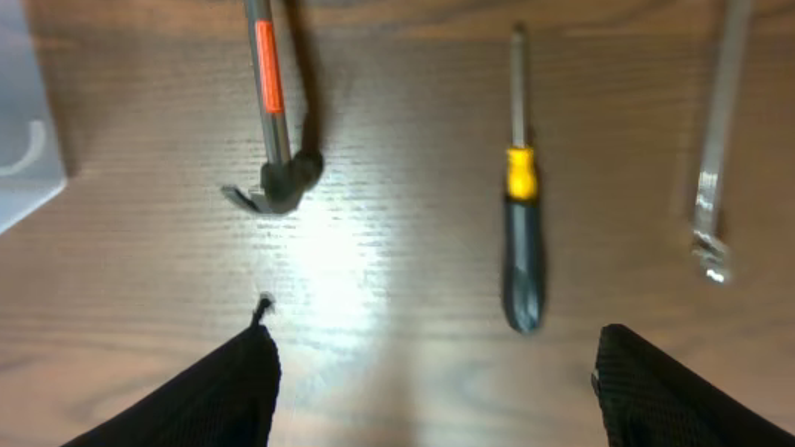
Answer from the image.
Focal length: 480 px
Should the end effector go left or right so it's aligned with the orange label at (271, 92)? Left.
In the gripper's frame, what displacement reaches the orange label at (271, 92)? 6.5 centimeters left, 2.7 centimeters up, 11.5 centimeters forward.
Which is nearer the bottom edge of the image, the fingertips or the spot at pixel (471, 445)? The spot at pixel (471, 445).
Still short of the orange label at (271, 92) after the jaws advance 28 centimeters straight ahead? no
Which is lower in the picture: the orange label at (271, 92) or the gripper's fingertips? The gripper's fingertips.
